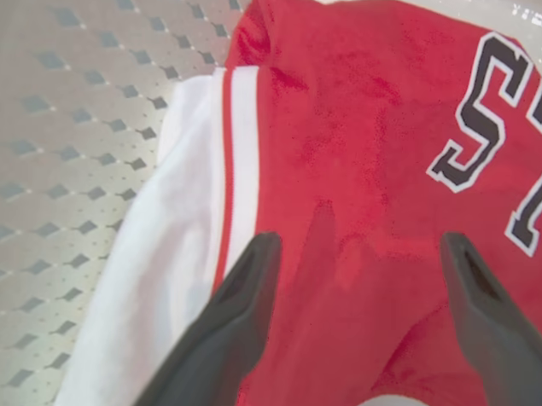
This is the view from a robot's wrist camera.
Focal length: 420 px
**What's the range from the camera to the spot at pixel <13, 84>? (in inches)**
5.4 inches

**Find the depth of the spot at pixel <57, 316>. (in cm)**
17.5 centimetres

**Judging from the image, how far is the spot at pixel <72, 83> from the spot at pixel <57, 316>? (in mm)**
86 millimetres

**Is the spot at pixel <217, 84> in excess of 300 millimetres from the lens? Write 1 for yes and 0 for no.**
0

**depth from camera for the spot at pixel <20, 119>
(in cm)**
14.2 centimetres

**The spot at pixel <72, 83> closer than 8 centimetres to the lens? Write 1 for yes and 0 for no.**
0

